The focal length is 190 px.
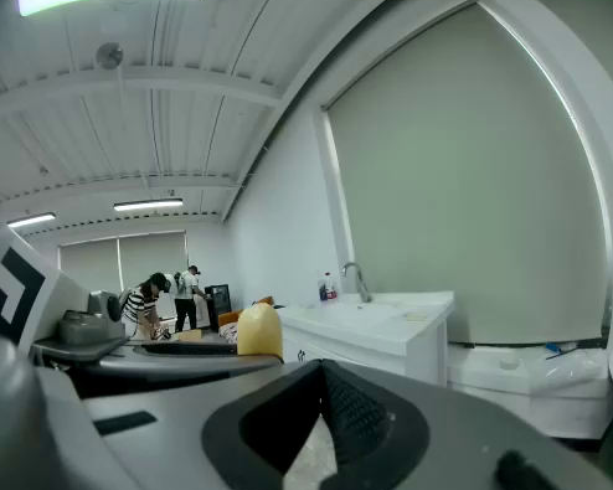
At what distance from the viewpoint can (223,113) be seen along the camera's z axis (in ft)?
6.166

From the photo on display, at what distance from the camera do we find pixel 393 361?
455mm

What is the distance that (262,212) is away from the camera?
2.591m

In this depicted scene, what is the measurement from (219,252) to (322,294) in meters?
3.802

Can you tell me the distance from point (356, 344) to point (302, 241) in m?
1.279

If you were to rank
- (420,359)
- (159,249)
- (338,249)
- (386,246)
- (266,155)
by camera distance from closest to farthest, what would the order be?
(420,359), (386,246), (338,249), (266,155), (159,249)

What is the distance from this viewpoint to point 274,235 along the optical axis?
226.3 cm

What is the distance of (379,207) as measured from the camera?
4.144 feet

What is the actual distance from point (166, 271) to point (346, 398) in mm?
5012

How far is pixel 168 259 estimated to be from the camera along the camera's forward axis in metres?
3.895

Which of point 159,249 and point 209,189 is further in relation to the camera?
point 159,249

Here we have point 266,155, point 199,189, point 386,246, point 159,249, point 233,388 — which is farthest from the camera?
point 159,249

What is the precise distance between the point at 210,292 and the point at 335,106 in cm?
381.9

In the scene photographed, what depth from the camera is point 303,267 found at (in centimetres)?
176.0

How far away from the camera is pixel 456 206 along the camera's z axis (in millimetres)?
852

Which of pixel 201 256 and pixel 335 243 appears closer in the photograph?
pixel 335 243

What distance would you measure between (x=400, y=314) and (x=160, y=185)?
11.558 feet

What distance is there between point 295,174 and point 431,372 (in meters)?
1.861

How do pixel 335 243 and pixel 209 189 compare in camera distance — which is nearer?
pixel 335 243

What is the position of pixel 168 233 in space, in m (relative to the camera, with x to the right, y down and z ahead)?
(-3.321, -0.333, 4.010)

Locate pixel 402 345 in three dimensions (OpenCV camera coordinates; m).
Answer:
(0.256, 0.265, 0.418)

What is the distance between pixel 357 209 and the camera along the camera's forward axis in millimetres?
1420

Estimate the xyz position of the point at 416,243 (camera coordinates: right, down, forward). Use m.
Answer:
(0.676, -0.019, 1.050)
